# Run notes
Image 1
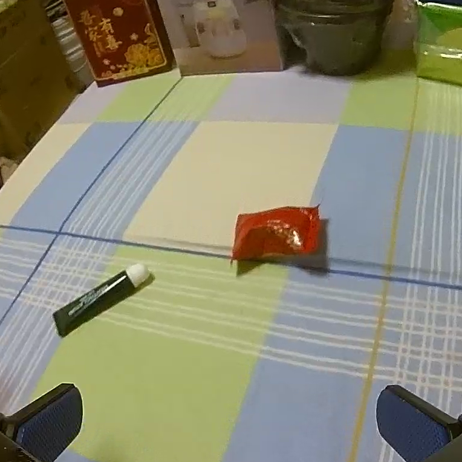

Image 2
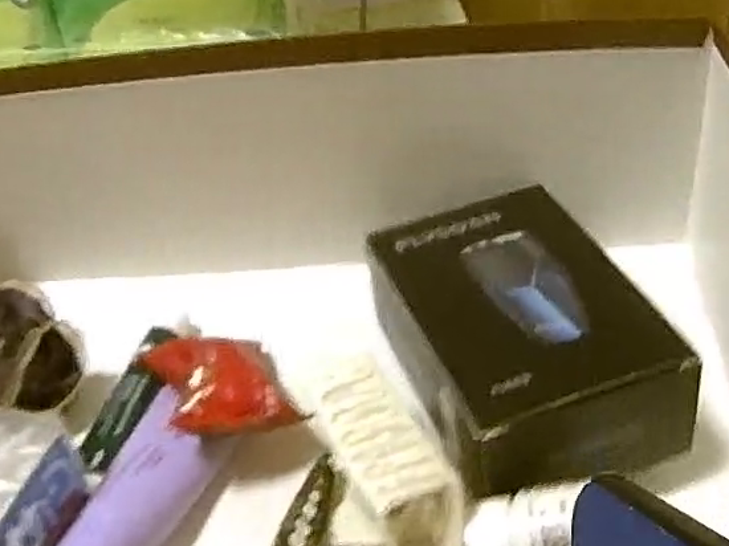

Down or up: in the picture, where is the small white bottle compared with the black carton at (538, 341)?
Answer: Down
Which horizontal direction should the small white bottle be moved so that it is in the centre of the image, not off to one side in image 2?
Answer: Left
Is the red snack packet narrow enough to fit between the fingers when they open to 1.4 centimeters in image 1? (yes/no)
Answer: No
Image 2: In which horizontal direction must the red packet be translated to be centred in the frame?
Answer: Right
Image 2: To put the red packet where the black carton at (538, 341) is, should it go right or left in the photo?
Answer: Right
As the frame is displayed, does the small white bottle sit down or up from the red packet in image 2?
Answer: Down
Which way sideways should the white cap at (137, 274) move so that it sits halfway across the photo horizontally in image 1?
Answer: Right
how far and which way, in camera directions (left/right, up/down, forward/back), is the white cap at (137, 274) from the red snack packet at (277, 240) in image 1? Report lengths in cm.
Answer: Left: 10.0 centimeters, then down: 2.3 centimeters, then forward: 2.3 centimeters
